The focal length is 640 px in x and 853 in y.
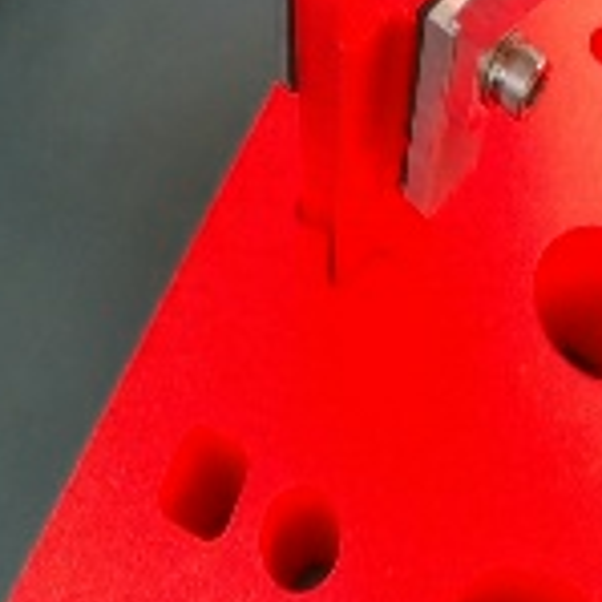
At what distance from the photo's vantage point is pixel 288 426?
6.00 inches

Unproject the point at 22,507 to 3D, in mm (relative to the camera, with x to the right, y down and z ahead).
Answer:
(-86, 48, 204)

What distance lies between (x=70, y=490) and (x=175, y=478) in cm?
2.4

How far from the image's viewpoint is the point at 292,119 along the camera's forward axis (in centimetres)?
19.4

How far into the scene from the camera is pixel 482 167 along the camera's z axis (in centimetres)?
17.9

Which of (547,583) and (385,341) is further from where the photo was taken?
(385,341)

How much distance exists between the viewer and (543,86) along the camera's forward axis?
0.363 ft

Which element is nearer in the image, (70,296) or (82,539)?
(82,539)

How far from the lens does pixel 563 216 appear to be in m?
0.17

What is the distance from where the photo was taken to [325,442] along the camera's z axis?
150mm

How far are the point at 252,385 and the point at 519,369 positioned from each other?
0.213 feet

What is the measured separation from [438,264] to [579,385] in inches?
1.63

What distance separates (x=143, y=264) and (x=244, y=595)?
4.87 inches

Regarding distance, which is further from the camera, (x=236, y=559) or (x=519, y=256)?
(x=519, y=256)

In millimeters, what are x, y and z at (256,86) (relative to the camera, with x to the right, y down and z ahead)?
(-19, -69, 270)

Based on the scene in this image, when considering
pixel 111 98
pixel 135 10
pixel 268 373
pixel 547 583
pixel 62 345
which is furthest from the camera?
pixel 135 10

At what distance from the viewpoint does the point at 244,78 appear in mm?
273

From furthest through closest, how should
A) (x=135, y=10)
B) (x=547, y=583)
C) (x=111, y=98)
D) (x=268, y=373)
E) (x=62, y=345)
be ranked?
(x=135, y=10) > (x=111, y=98) > (x=62, y=345) > (x=268, y=373) > (x=547, y=583)

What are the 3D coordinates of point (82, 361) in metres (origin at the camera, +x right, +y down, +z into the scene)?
(-0.075, 0.015, 0.223)

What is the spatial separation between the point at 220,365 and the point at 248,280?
0.02 metres

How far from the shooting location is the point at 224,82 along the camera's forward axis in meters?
0.27

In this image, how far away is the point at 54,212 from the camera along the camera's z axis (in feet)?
0.83

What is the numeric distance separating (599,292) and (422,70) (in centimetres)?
9.1
